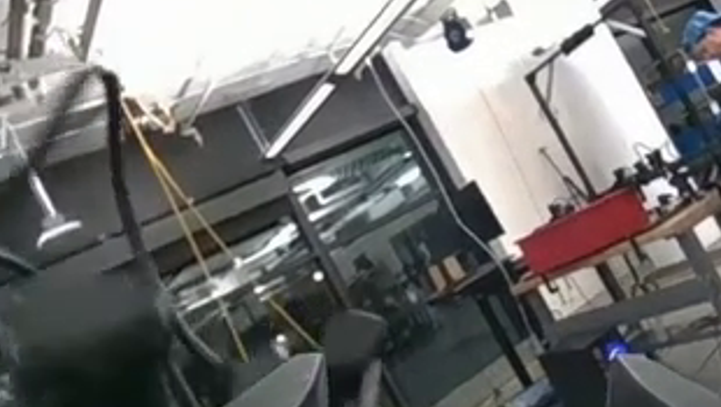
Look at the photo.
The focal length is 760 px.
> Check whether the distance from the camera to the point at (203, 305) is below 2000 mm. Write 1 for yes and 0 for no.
0
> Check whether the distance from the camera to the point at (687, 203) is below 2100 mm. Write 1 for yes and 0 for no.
0
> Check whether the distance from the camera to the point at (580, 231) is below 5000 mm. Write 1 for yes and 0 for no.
1
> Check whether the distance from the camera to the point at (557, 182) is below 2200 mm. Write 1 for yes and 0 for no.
0
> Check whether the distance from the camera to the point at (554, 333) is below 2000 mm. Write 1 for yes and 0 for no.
0
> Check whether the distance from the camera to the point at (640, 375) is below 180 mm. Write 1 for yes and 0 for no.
1
